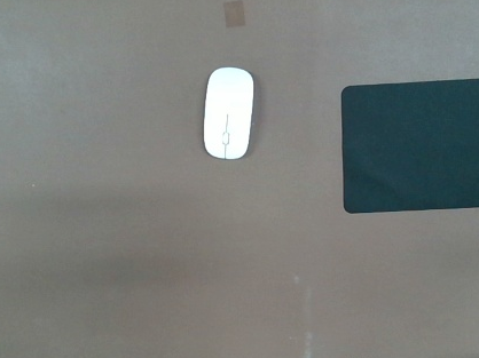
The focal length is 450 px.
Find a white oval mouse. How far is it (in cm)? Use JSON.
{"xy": [229, 92], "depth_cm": 55.1}
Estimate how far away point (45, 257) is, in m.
0.62
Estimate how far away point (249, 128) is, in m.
0.56
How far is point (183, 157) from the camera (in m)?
0.58
